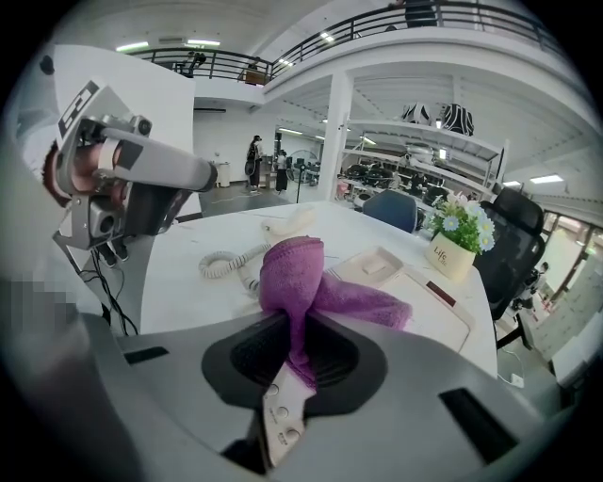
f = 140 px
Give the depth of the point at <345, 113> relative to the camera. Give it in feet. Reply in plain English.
Approximately 5.2 feet.
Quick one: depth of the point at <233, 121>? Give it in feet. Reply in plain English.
Depth: 11.2 feet.
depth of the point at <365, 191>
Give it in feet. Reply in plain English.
Looks like 6.6 feet.
